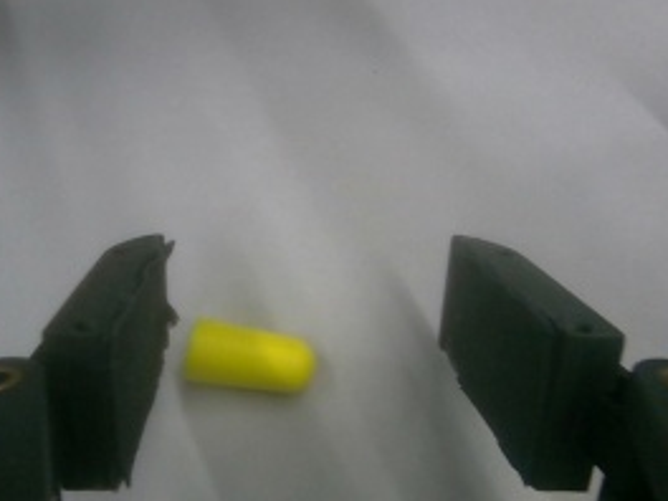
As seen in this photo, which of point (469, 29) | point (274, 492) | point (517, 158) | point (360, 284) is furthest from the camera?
point (469, 29)

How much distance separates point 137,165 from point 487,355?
0.314ft

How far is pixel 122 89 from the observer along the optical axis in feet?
0.48

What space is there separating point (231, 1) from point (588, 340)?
147 millimetres

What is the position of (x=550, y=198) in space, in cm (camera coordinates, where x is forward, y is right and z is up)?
(13.9, 5.1, 1.2)

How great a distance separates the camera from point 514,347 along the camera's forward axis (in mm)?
78

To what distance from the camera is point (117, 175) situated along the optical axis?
0.13m

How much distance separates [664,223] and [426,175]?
5.4 centimetres

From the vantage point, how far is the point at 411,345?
4.64 inches

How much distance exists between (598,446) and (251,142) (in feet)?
0.33

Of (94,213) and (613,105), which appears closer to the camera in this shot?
(94,213)

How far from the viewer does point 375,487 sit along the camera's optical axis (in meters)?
0.10

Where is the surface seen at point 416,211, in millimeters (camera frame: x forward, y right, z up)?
(134, 19, 9)

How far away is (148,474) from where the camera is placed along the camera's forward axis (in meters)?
0.10

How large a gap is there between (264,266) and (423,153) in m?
0.05

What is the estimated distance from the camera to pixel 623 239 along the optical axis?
0.13m

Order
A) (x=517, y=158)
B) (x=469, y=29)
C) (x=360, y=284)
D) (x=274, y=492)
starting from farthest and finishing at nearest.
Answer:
1. (x=469, y=29)
2. (x=517, y=158)
3. (x=360, y=284)
4. (x=274, y=492)

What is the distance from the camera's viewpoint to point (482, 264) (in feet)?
0.28

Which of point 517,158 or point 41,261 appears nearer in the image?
point 41,261

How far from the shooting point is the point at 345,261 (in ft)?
0.41

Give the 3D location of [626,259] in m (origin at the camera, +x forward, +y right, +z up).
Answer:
(0.132, 0.064, -0.002)

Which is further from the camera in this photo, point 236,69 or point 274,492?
point 236,69
